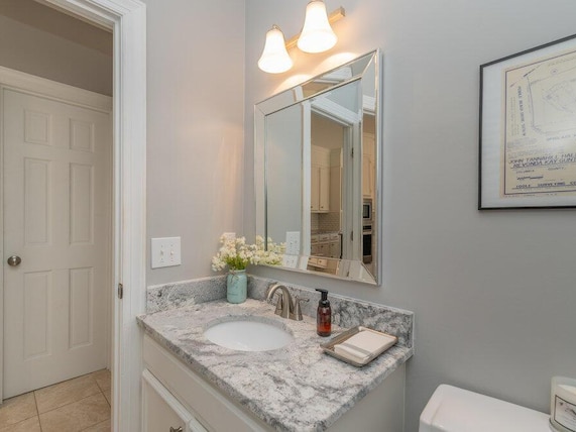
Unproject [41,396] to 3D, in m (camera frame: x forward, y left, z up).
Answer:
(1.94, 1.64, -1.20)

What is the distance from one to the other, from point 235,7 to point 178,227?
1.21 m

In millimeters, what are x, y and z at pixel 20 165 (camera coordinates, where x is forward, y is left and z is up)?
(1900, 1745, 333)

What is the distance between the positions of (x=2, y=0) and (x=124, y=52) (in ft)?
4.29

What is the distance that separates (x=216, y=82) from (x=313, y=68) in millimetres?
518

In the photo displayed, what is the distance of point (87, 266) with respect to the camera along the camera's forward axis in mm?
2205

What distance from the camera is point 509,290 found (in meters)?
0.76

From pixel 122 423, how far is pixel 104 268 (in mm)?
1404

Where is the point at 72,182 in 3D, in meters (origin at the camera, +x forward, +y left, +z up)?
(2.12, 1.57, 0.25)

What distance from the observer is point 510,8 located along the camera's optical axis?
2.51 feet

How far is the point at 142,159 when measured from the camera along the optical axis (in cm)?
120

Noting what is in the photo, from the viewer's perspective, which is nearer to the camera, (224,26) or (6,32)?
(224,26)

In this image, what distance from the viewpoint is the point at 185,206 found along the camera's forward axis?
1337 millimetres

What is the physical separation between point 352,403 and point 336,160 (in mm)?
808

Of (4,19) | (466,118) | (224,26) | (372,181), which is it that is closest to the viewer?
(466,118)

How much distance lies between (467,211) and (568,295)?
292 millimetres

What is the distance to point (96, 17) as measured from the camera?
1146mm

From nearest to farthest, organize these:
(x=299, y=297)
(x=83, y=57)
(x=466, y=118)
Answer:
(x=466, y=118) → (x=299, y=297) → (x=83, y=57)

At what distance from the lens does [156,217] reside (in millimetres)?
1249

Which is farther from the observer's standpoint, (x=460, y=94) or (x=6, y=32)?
(x=6, y=32)

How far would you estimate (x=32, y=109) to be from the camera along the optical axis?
1954 mm

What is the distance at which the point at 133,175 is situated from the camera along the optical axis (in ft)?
3.86

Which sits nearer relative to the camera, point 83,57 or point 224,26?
point 224,26
